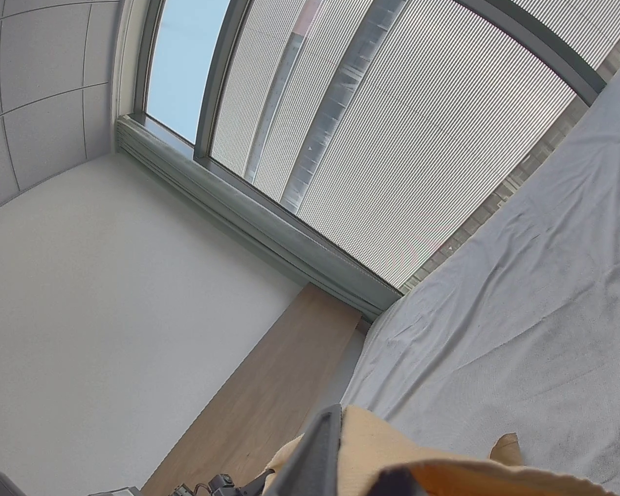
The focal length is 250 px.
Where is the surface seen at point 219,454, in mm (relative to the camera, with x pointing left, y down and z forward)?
(382, 787, 779)

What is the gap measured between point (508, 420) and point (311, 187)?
1372mm

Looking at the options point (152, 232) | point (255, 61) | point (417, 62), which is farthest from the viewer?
point (152, 232)

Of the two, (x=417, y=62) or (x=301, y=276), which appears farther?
(x=301, y=276)

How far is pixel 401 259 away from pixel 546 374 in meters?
1.106

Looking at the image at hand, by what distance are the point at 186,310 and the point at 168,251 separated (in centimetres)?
42.3

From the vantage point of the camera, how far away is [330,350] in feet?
4.195

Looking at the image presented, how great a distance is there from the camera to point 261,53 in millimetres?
1226

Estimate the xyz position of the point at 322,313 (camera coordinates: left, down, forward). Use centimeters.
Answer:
(-7.2, 38.1, 144.8)

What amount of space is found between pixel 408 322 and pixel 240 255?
44.22 inches

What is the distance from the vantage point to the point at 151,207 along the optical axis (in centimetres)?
165.1

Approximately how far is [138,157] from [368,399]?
224.5 cm

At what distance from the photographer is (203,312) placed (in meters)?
1.268

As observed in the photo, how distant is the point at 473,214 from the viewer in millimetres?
1043

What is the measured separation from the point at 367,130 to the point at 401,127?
164 millimetres

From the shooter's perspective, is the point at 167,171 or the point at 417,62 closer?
the point at 417,62

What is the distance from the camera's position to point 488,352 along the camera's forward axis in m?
0.428

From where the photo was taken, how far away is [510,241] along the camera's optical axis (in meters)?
0.616

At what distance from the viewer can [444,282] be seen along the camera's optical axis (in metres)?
0.910

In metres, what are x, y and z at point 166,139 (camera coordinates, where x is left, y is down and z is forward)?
(1.099, -0.838, 1.765)

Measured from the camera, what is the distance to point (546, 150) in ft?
2.496

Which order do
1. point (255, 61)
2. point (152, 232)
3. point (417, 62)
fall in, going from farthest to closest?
1. point (152, 232)
2. point (255, 61)
3. point (417, 62)

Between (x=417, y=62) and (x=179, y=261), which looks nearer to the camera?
(x=417, y=62)
